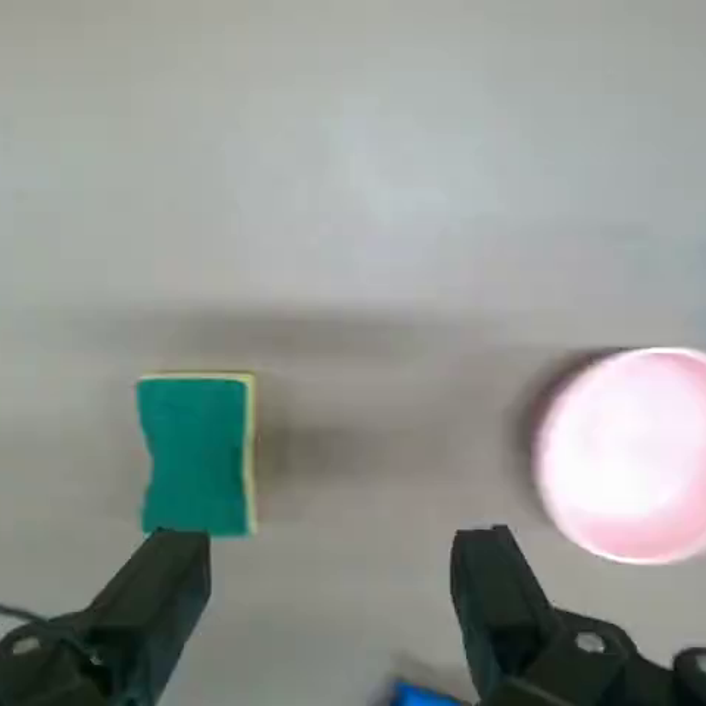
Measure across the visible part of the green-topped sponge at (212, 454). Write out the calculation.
Actual span ≈ 6.4 cm
Endpoints: (150, 456), (254, 453)
Span in pixels = √((254 − 150)² + (456 − 453)²) = 104 px
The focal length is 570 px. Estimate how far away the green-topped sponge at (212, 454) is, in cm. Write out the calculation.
Distance from the camera = focal length × actual span / span in pixels = 570 × 6.4 / 104 = 35.1 cm
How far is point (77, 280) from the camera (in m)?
0.358
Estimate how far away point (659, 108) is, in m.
0.351
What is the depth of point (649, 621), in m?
0.420
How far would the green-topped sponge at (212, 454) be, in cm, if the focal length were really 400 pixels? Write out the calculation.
Distance from the camera = focal length × actual span / span in pixels = 400 × 6.4 / 104 = 24.6 cm
